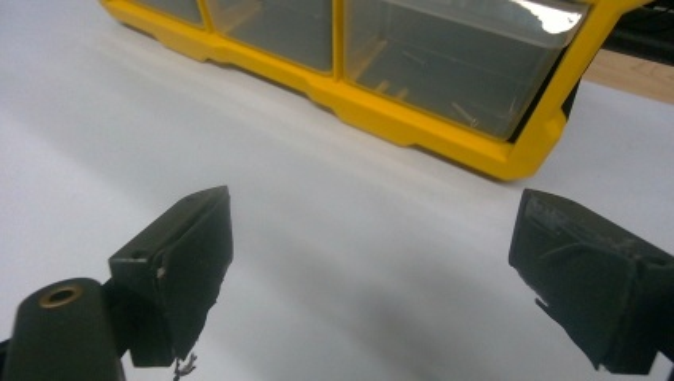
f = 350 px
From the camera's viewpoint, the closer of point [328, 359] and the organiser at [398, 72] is point [328, 359].
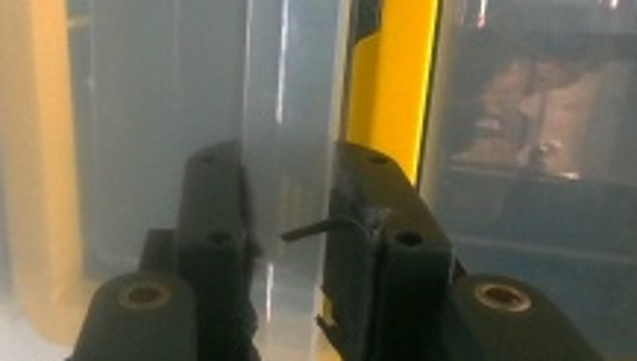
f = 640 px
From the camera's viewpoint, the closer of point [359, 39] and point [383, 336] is point [383, 336].
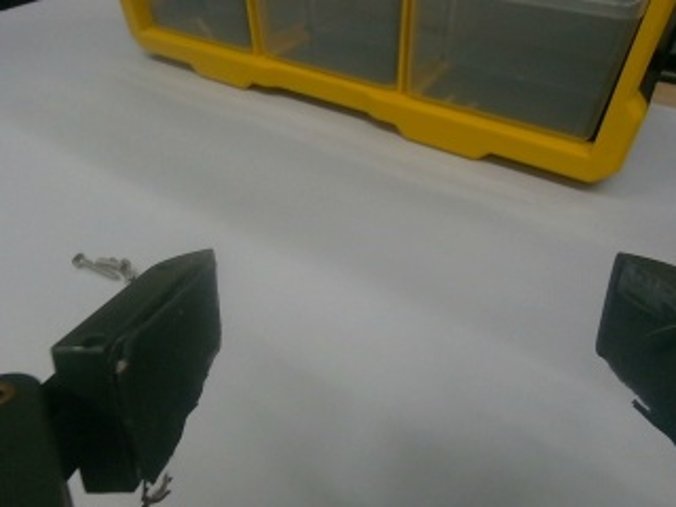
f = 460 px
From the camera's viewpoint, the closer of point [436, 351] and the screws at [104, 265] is point [436, 351].
